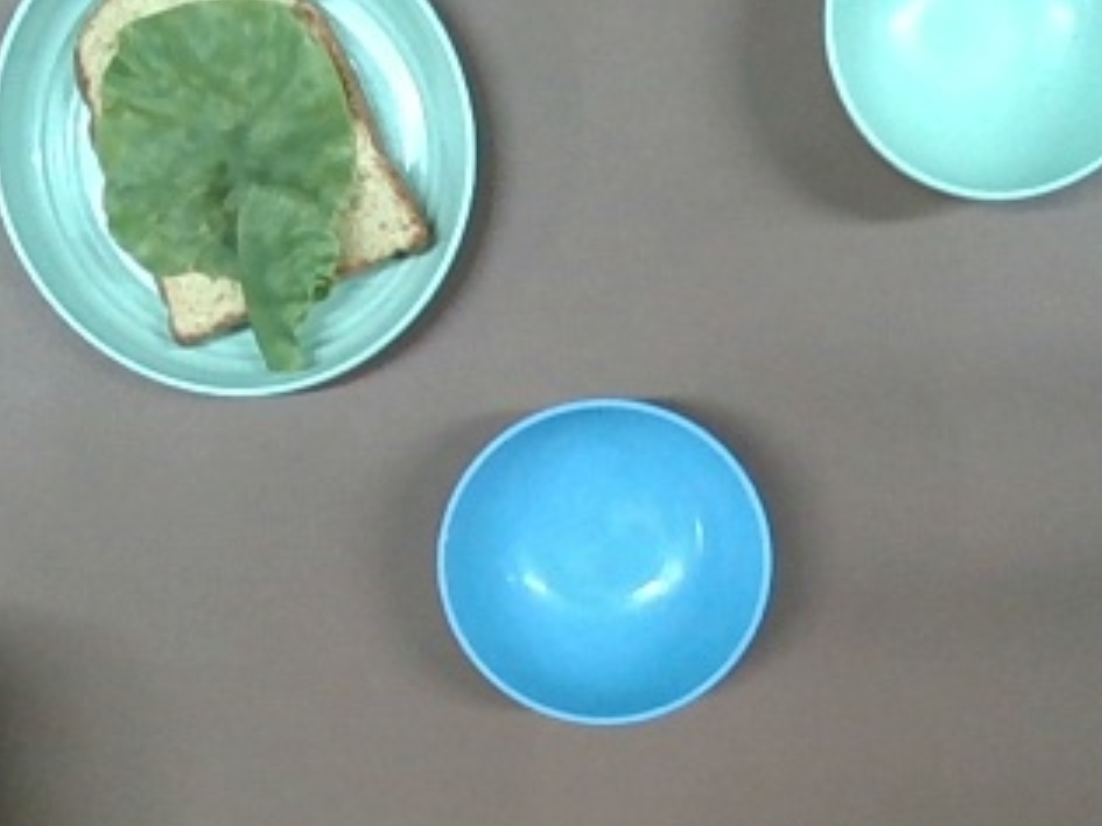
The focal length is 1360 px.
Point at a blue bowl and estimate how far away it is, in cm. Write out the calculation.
Location: (606, 540)
Opposite edges: (439, 561), (771, 561)
Apparent size = 771 − 439 = 332 px
Actual size ≈ 13.8 cm
Distance = focal length × actual size ÷ apparent size = 1360 × 13.8 ÷ 332 = 56.5 cm
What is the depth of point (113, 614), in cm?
61.7
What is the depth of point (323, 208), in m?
0.543
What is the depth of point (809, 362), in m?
0.589
